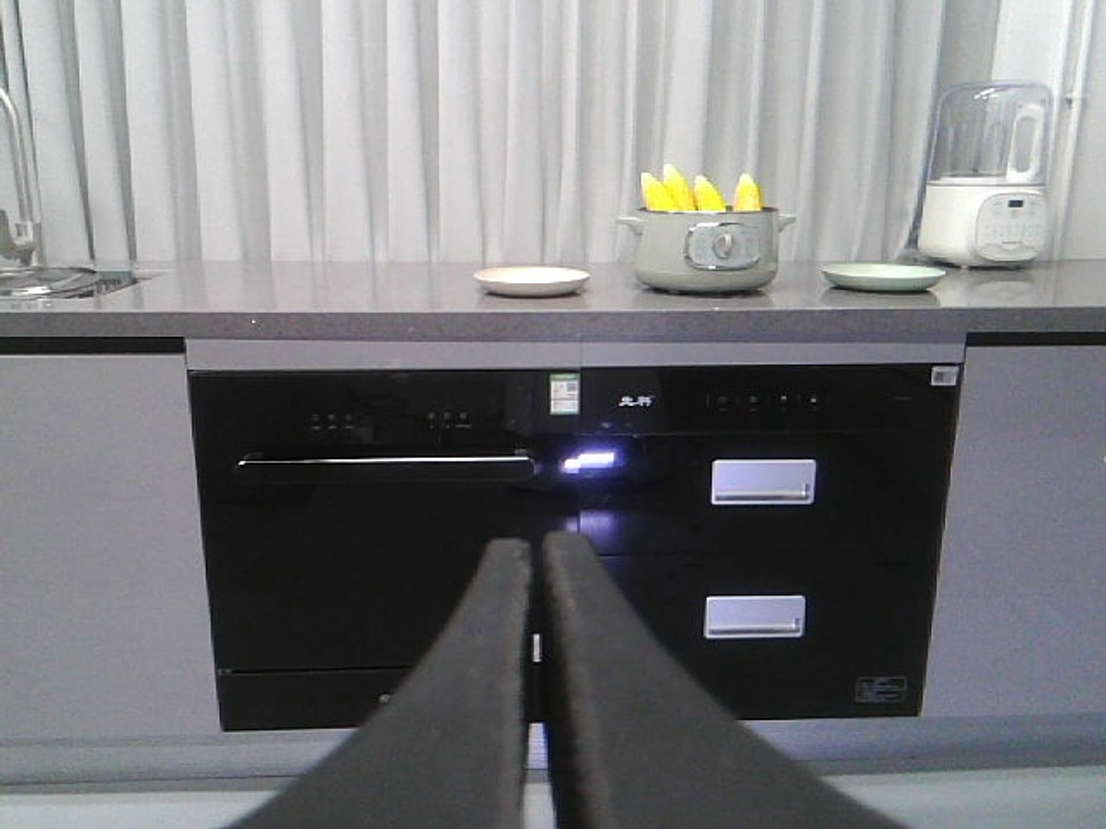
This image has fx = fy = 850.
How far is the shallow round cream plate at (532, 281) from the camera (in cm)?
138.2
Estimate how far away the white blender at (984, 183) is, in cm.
168.1
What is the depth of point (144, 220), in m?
1.857
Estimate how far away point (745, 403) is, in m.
1.325
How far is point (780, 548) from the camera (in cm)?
139.0
